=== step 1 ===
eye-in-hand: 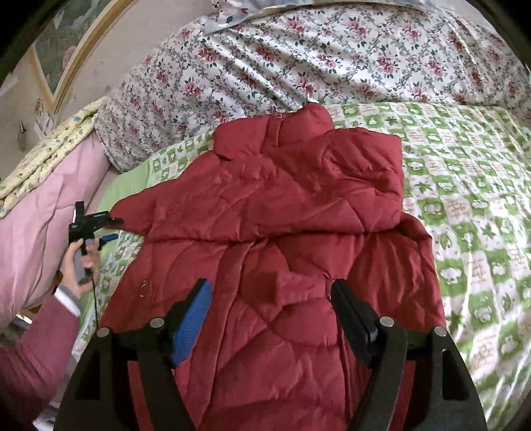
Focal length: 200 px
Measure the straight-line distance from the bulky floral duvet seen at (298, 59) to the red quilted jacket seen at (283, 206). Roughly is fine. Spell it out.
Fourteen inches
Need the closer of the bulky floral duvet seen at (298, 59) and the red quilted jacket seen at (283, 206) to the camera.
The red quilted jacket
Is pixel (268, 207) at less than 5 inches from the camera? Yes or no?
No
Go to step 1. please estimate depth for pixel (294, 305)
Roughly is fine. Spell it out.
Seven inches
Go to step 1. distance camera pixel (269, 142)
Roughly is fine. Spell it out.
Fifteen inches
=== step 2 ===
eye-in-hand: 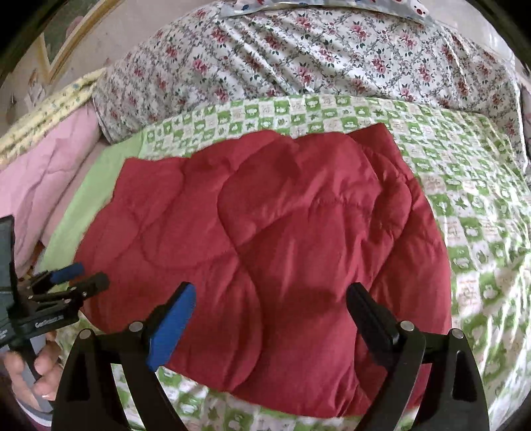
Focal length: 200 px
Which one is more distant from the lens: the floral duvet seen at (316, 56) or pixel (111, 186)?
Pixel (111, 186)
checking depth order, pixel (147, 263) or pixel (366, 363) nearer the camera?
Pixel (366, 363)
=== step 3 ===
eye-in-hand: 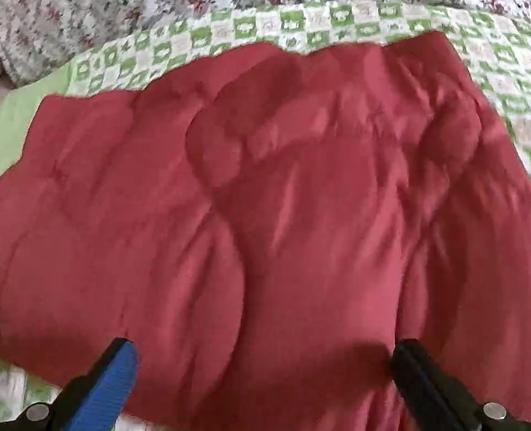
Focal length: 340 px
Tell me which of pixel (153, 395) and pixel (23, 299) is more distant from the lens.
Pixel (23, 299)
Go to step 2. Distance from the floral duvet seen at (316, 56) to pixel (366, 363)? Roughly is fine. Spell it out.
Twenty-three inches
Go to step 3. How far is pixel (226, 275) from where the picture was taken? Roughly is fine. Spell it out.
Six inches
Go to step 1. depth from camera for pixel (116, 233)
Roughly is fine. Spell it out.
Nineteen inches
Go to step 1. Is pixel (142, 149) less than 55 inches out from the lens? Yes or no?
Yes
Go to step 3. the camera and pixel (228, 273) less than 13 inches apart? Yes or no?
Yes
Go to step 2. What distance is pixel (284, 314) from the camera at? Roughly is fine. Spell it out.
Five inches
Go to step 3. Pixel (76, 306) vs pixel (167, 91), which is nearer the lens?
Pixel (76, 306)
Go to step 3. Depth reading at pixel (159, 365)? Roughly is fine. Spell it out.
Five inches
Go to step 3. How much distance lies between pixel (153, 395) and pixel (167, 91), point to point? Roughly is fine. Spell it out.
Nine inches
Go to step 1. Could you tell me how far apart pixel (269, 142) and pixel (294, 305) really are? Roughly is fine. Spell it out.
Twelve inches
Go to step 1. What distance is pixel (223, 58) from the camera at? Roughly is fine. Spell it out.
Fourteen inches
